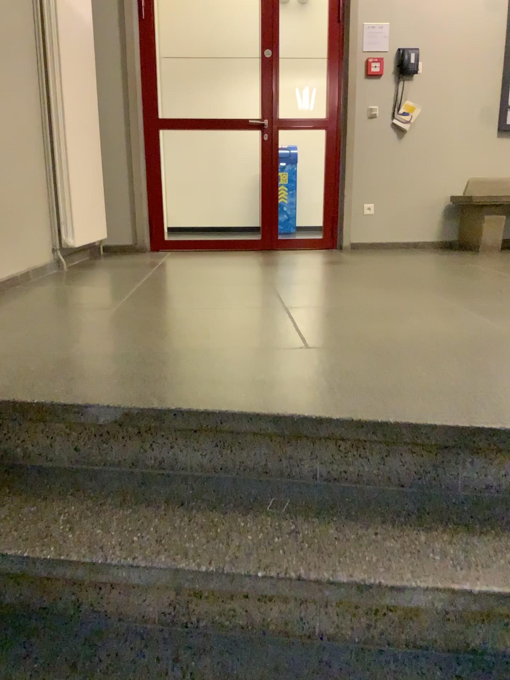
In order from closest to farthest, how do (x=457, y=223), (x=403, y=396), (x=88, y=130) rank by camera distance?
(x=403, y=396), (x=88, y=130), (x=457, y=223)

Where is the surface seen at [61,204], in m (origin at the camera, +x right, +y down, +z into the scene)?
(-1.25, -0.83, 3.67)

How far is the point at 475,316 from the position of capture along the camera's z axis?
2209 millimetres

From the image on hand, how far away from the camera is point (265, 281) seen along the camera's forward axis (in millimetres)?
3098

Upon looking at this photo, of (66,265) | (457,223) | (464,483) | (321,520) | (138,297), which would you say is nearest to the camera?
(321,520)

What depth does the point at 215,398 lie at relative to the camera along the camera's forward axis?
4.38 feet

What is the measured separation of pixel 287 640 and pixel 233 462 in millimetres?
392

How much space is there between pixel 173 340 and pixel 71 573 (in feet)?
2.96

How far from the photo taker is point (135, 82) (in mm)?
4695

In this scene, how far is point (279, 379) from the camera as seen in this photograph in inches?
57.3

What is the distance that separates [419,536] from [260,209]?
4.18 m

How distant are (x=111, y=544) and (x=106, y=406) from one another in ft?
1.12

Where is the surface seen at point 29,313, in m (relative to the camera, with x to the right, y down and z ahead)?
(-0.92, -0.08, 2.33)

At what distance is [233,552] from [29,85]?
3056mm

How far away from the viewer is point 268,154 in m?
4.88

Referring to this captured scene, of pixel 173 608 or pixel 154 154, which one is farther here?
pixel 154 154

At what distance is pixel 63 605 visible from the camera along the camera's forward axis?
3.67ft

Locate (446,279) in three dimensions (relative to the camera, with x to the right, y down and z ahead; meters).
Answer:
(1.10, -0.31, 3.23)

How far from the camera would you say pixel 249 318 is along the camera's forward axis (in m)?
2.16

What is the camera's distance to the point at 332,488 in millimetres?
1260

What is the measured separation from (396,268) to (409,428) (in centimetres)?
262

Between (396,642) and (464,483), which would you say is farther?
(464,483)
